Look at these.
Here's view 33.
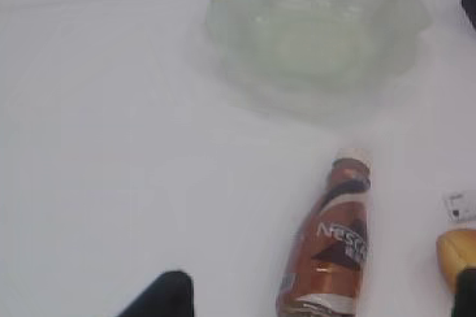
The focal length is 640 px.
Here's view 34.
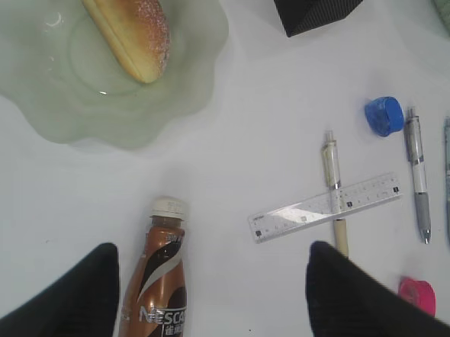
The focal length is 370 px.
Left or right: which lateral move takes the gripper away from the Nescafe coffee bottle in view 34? right
